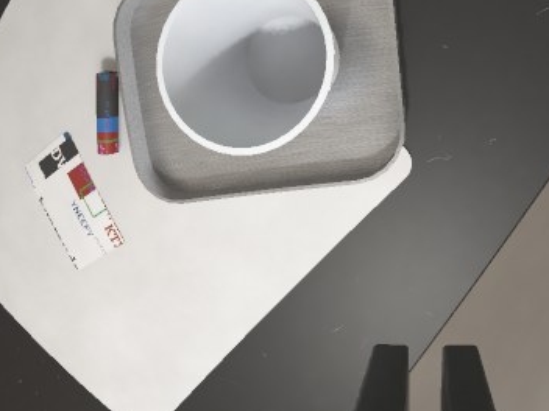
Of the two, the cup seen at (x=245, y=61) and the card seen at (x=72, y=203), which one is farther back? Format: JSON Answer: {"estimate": "card"}
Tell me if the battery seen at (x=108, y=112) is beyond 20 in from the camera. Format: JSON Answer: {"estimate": false}
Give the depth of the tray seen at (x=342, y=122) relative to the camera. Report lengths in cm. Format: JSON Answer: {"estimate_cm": 27.5}
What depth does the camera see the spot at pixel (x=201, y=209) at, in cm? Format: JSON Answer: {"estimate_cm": 31.9}
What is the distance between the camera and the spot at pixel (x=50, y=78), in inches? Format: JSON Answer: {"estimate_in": 12.9}
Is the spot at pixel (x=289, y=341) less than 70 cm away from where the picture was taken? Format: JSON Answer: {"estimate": true}
